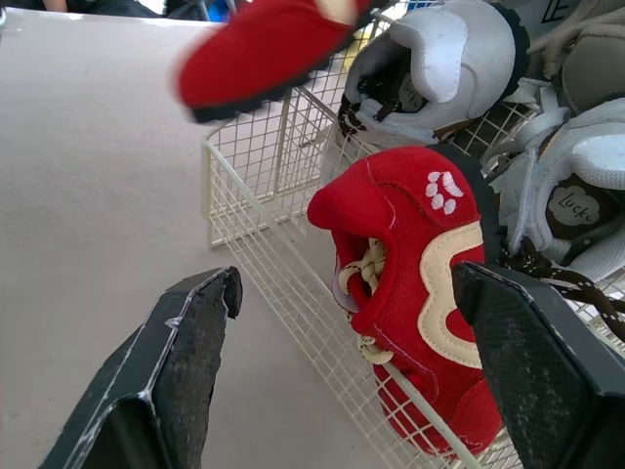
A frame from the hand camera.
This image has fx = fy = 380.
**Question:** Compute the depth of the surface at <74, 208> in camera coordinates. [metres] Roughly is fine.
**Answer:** about 0.33 m

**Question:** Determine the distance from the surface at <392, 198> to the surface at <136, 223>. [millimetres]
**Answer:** about 260 mm

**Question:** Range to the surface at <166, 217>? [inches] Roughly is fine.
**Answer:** about 14 in

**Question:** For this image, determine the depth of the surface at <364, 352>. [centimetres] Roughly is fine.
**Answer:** about 17 cm

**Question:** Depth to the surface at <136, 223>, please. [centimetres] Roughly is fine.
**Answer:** about 33 cm

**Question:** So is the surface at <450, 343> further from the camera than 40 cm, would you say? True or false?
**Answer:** false

